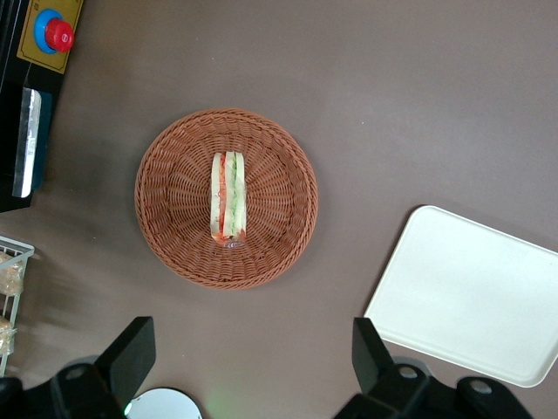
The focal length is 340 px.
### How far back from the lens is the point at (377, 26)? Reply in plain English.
I'd say 21.0 inches.

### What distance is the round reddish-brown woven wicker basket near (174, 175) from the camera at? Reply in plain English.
Its depth is about 22.7 inches.

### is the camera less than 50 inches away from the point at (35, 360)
Yep.

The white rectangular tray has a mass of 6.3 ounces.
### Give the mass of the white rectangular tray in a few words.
6.3 ounces

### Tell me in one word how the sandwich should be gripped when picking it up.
Gently

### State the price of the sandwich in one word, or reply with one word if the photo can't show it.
Unknown

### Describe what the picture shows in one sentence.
A wrapped sandwich sits in a round wicker basket on a grey-brown surface, with a white rectangular tray to the right, a dark machine with a red button at the upper left, and black gripper fingers at the bottom edge.

